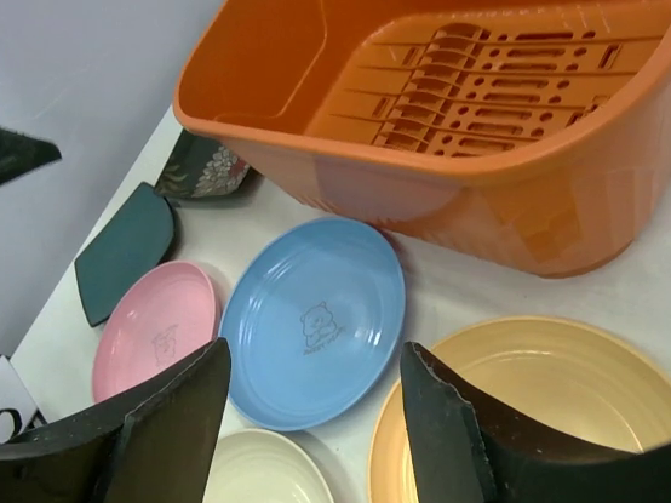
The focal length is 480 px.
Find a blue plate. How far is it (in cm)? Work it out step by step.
Position in the image: (314, 314)
Endpoints: (249, 418), (374, 230)
Span in pixels = √((374 − 249)² + (418 − 230)²) = 226 px
Actual span ≈ 19.6 cm
Depth = focal length × actual span / span in pixels = 480 × 19.6 / 226 = 41.6 cm
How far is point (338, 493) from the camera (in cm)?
35.9
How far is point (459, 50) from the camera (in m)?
0.45
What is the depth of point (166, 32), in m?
0.81
